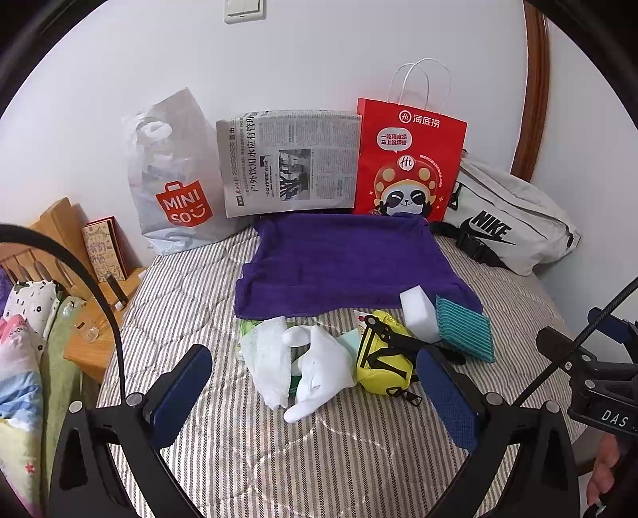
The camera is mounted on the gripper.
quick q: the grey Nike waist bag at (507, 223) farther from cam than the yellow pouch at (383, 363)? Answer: yep
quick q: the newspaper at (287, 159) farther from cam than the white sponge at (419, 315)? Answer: yep
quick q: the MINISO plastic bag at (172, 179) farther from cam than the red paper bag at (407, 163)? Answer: nope
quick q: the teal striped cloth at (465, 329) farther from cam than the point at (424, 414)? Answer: yep
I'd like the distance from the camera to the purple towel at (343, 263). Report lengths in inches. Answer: ~16.9 inches
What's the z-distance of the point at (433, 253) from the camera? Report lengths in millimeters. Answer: ~428 millimeters
